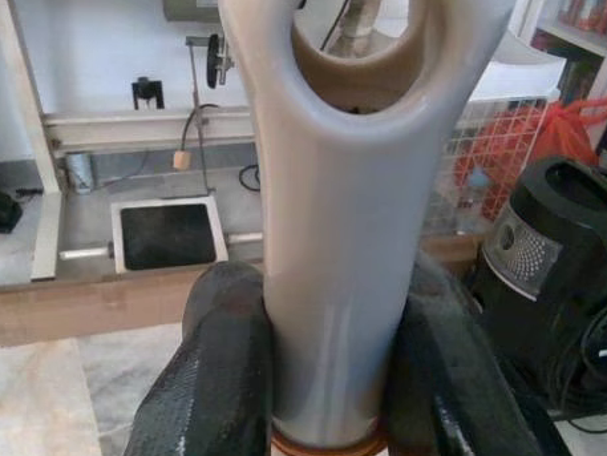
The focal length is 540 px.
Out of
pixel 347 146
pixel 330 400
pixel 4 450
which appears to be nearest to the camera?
pixel 347 146

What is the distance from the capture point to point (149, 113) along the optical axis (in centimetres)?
133.6

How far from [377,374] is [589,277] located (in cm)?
92.0

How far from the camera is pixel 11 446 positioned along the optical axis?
0.875 m

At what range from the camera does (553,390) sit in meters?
0.923

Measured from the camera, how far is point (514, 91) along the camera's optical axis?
1190mm

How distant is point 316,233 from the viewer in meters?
0.067

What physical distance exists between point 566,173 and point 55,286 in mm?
991

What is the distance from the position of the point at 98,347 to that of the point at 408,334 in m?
1.096

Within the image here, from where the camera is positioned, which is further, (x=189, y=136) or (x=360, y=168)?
(x=189, y=136)

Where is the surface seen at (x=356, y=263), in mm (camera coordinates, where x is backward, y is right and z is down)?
(-69, 7, 5)

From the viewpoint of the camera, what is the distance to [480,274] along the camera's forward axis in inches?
41.13

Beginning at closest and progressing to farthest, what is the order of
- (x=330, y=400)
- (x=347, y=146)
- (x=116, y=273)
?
(x=347, y=146)
(x=330, y=400)
(x=116, y=273)

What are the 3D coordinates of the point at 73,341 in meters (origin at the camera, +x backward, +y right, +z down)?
(-1.069, -0.467, 0.229)

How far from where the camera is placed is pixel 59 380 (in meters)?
0.989

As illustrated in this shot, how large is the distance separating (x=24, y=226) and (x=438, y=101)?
1473 mm

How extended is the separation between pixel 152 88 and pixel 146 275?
23.32 inches

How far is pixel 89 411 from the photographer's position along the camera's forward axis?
944mm

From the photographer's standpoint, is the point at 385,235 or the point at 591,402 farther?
the point at 591,402

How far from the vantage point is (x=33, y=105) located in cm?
115.9

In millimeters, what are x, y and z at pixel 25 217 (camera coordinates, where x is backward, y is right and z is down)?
(-1375, -719, -28)

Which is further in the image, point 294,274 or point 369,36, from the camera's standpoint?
point 369,36

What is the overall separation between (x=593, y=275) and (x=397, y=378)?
0.919 m
